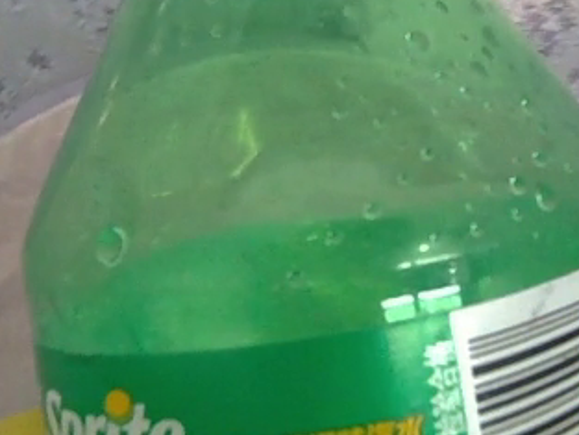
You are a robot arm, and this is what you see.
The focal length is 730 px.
(1) Measure the point at (34, 147) to the point at (515, 319), straight line. Measure in centimetres. Roughly is fine.
Solution: Approximately 24 cm.
(2) Estimate the camera's range to the point at (515, 319). Measure in centimetres. Roughly is fine.
Solution: Approximately 6 cm.
(3) Tell me the distance from the viewpoint to the point at (34, 147). Measure in centimetres. Roughly is fine.
Solution: Approximately 27 cm.
(4) How far is the point at (435, 206) from me, looking through this camera? Measure in centimetres. Roughly is fine.
Solution: Approximately 6 cm.
(5) Say the depth of the point at (455, 102). Measure in centimetres. Roughly is fine.
Solution: Approximately 6 cm.
(6) How far apart are the point at (241, 12) and the point at (455, 102) in real space, point to point? Measure in centimetres. Roughly is fine.
Solution: Approximately 2 cm.
(7) What's the spatial distance between the point at (291, 110) and the point at (511, 65)? Measure in centimetres. Roughly is fine.
Solution: Approximately 2 cm.
(8) What's the range from the camera to the point at (511, 65)? Measure in centimetres. Roughly is fine.
Solution: Approximately 7 cm.
